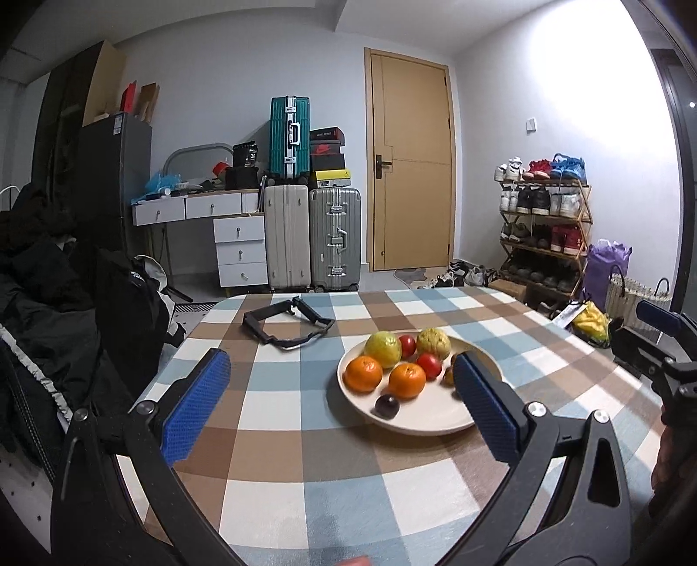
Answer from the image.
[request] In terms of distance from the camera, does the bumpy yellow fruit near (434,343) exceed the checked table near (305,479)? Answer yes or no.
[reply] yes
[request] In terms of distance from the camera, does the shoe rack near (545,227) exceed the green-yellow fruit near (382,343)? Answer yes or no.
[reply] yes
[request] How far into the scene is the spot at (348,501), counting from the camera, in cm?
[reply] 15.7 cm
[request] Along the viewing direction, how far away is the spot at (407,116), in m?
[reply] 2.301 m
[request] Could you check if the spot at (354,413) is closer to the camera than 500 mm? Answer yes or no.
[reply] yes
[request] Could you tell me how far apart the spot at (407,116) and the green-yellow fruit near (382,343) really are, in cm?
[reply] 265.1 cm
